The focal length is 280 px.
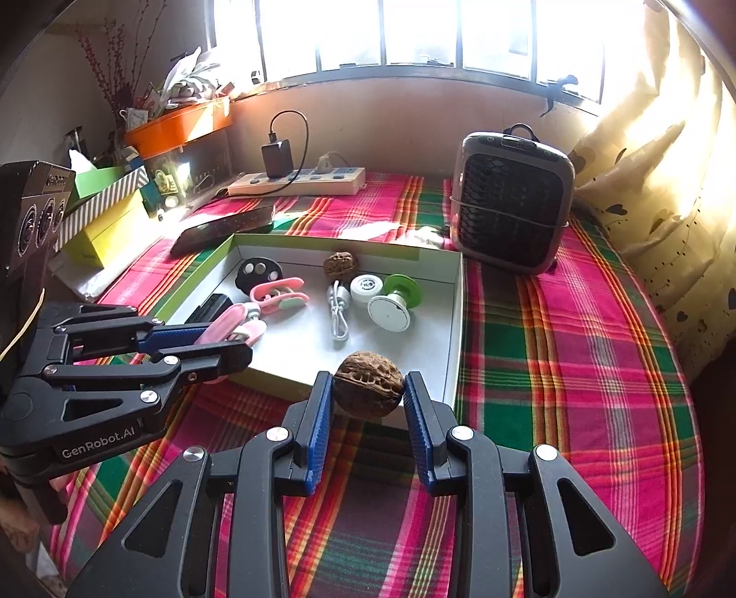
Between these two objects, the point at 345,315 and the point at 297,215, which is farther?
the point at 297,215

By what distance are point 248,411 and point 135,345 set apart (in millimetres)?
90

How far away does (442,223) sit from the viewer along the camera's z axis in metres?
0.351

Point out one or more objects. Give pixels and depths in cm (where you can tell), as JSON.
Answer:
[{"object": "pink case", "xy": [226, 324], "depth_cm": 14.1}, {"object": "curtain", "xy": [667, 175]}, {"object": "orange tray", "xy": [180, 129], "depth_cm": 38.8}, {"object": "brown walnut", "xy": [368, 390], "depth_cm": 10.9}]

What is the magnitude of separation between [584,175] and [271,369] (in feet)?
1.746

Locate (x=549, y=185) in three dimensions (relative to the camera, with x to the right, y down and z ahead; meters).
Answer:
(0.159, -0.106, 0.190)

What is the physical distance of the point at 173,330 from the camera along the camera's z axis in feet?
0.423

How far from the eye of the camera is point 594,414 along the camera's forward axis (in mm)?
151

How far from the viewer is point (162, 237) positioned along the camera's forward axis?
395mm

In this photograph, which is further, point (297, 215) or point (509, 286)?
point (297, 215)

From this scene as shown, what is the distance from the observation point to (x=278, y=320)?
0.236 m

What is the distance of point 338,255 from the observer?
0.248 meters

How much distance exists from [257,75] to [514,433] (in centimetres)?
77.4

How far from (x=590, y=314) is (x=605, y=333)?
26mm

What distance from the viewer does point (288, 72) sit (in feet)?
1.462

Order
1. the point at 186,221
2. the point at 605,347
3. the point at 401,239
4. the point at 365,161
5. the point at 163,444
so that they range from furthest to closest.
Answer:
the point at 365,161, the point at 186,221, the point at 401,239, the point at 605,347, the point at 163,444

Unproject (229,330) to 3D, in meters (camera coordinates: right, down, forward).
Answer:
(-0.074, 0.012, 0.140)

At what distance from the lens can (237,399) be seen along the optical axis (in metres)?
0.184
